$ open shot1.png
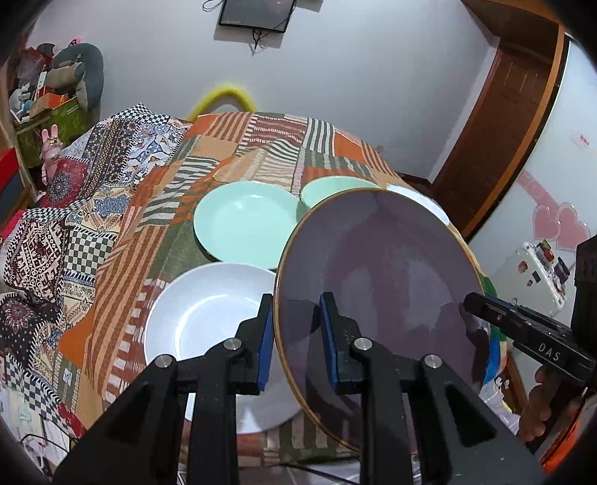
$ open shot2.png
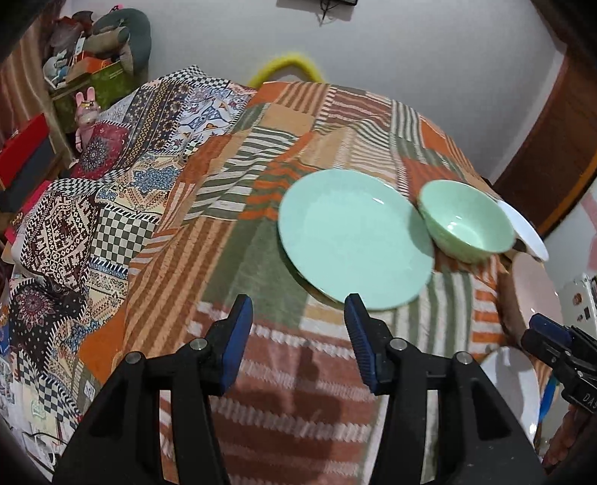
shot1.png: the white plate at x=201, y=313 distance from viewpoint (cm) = 23.7
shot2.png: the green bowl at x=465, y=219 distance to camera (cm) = 27.8
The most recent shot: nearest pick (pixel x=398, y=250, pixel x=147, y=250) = pixel x=398, y=250
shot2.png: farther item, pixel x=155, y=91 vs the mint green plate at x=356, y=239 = pixel x=155, y=91
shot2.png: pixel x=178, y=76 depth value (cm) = 52.7
